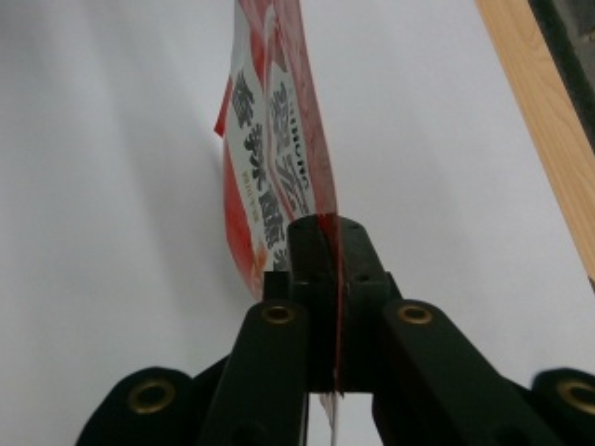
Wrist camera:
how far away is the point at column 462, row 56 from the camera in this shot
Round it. About 38 cm
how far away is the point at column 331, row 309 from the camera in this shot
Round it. About 8 cm
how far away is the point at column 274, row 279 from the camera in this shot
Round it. About 9 cm
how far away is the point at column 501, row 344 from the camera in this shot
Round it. About 34 cm
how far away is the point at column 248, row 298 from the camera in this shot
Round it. About 29 cm
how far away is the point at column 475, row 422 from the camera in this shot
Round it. About 5 cm
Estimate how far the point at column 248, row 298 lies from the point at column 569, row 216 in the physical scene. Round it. About 33 cm
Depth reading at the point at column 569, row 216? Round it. About 40 cm
